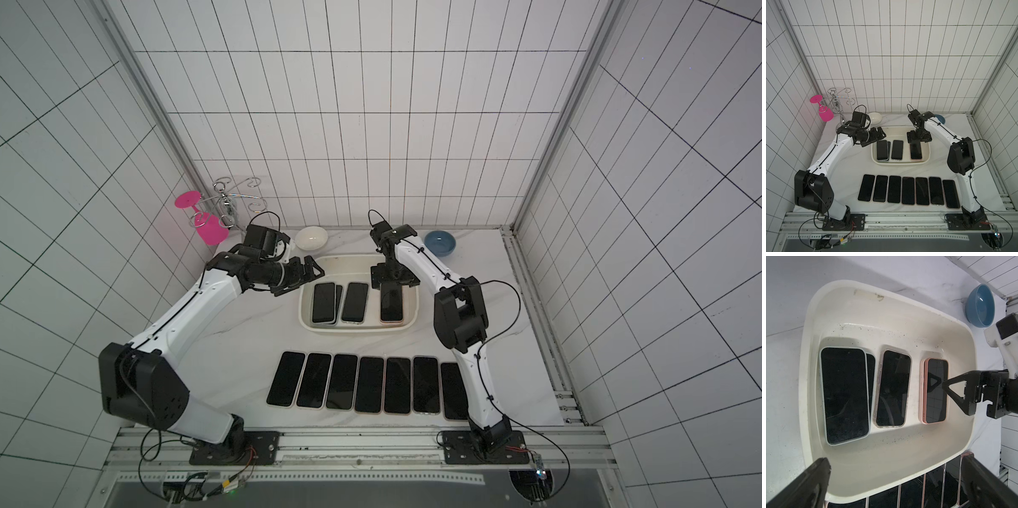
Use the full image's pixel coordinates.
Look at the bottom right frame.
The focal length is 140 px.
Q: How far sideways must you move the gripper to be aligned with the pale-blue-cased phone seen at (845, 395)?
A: Left: 7.3 cm.
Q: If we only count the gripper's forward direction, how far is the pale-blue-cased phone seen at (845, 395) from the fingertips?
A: 13.8 cm.
